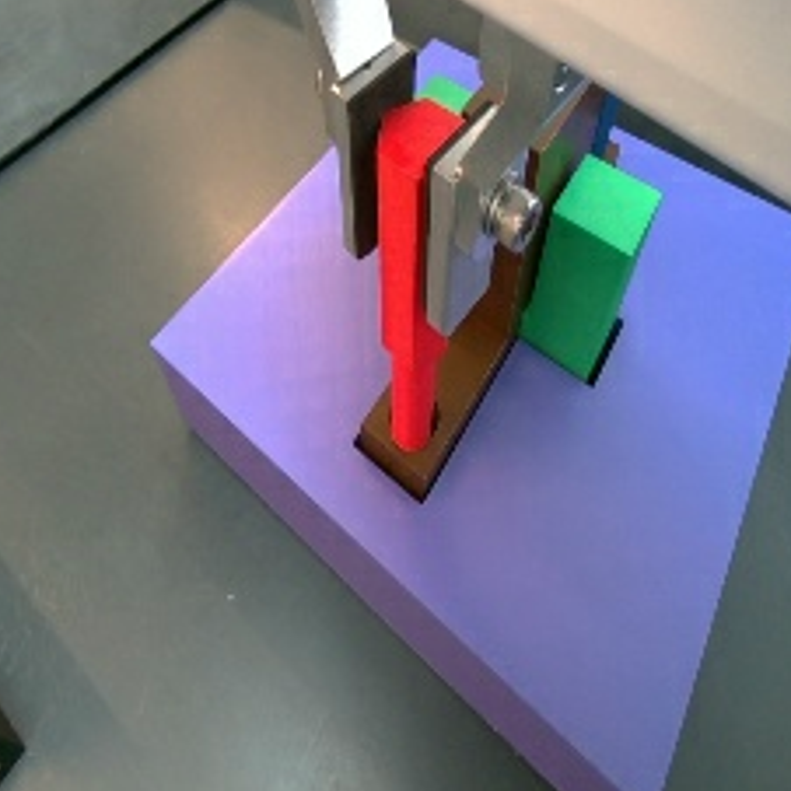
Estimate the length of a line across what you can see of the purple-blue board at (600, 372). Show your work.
Actual span ≈ 24.0 cm
Endpoints: (374, 604), (765, 204)
Apparent span = sqrt((765 - 374)^2 + (604 - 204)^2) = 559 px
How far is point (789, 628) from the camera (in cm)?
23.4
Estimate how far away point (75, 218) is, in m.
0.357
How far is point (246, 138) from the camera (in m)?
0.390
